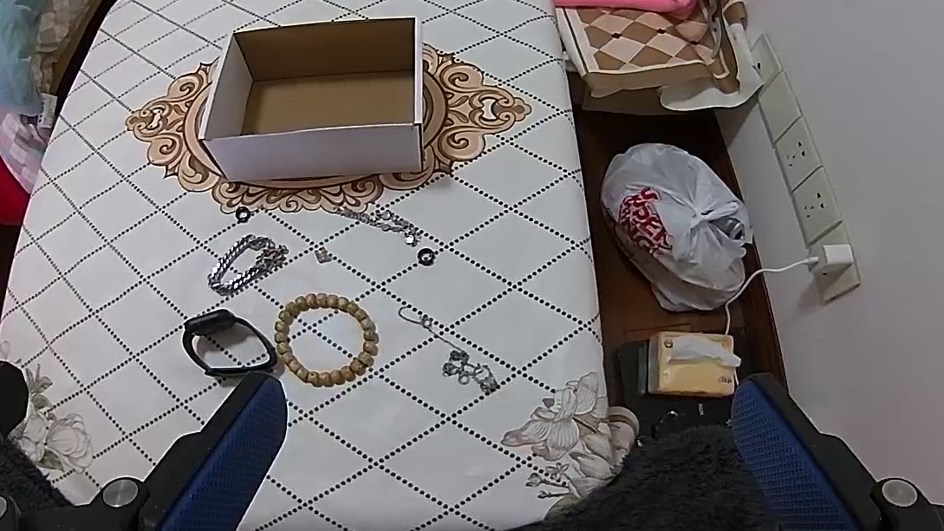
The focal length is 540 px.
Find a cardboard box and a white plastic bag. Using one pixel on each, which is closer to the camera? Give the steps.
Cardboard box: pixel (307, 98), depth ≈ 47.4 cm
White plastic bag: pixel (664, 200), depth ≈ 77.9 cm
Comparison: 47.4 < 77.9
Closer: cardboard box
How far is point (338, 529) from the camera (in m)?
0.328
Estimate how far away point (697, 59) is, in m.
0.846
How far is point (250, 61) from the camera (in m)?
0.453
